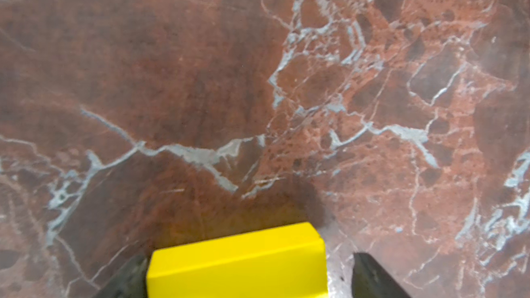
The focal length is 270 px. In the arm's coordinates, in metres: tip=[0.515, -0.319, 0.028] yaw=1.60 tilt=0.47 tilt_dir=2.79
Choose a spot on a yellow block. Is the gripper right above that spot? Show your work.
Yellow block: at (237, 290)
Spot straight below the gripper: (249, 268)
Offset right in the picture ≈ -0.006 m
Offset up in the picture ≈ -0.002 m
Picture right, in the arm's axes = (cos(yaw), sin(yaw)) = (cos(1.60), sin(1.60)) = (-0.029, 1.000)
Picture up, in the arm's axes = (-sin(yaw), cos(yaw)) = (-1.000, -0.029)
Move = offset right · picture right + offset up · picture up = -0.006 · (-0.029, 1.000) + (-0.002) · (-1.000, -0.029) = (0.002, -0.006) m
Target = tip + move = (0.515, -0.319) + (0.002, -0.006) = (0.517, -0.325) m
Distance to move = √(0.002² + (-0.006)²) = 0.006 m
Lined up (within 0.02 m)? 0.006 < 0.02, so yes
